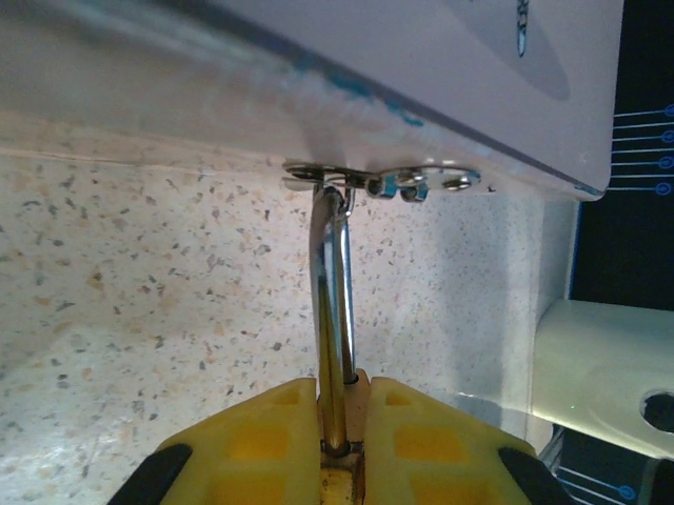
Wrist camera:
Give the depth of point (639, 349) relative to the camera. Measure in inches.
It's 15.3 inches away.
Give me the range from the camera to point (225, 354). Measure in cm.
About 13.3 centimeters from the camera.
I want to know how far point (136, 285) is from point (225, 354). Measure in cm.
Around 3.8 centimeters.
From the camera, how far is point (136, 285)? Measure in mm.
I'd estimate 108 millimeters.
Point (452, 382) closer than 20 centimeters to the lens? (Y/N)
N.
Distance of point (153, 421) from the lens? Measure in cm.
About 11.5 centimeters from the camera.
